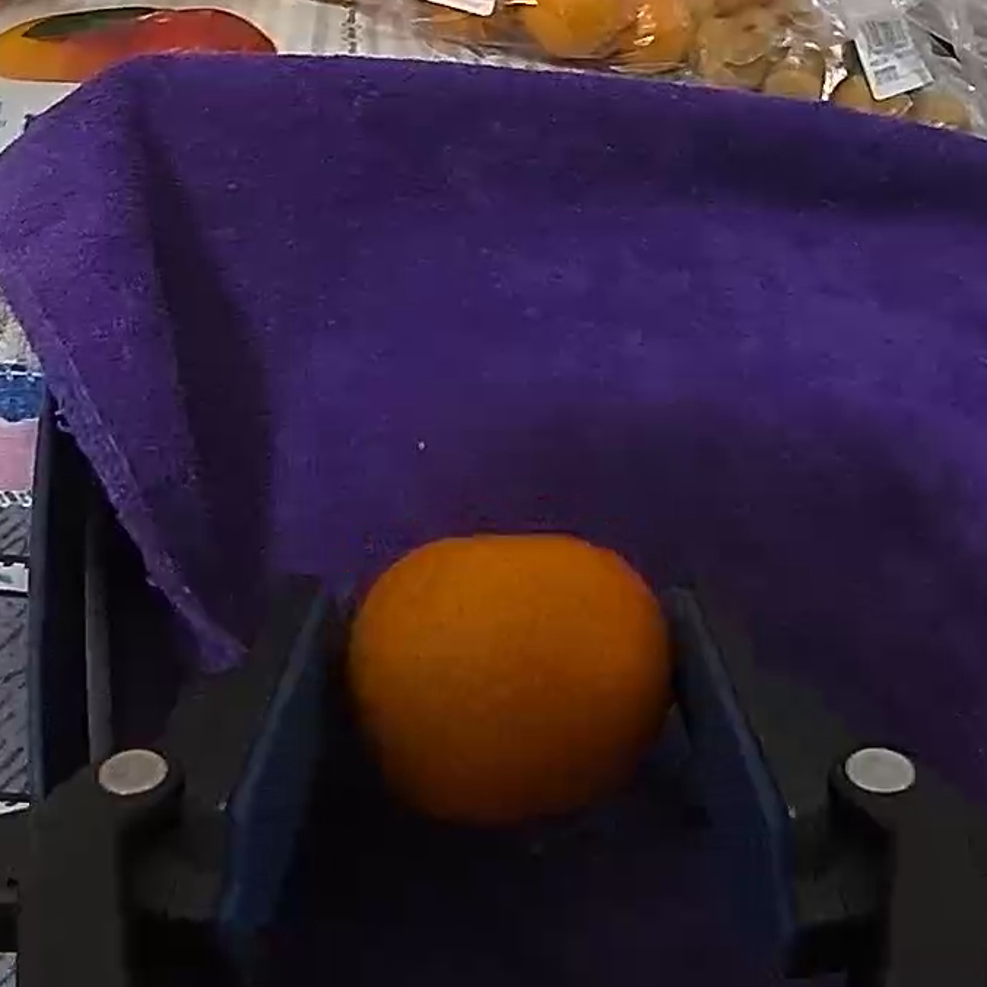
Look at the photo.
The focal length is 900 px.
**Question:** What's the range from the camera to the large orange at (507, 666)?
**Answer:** 9.5 centimetres

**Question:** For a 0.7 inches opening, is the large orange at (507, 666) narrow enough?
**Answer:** no

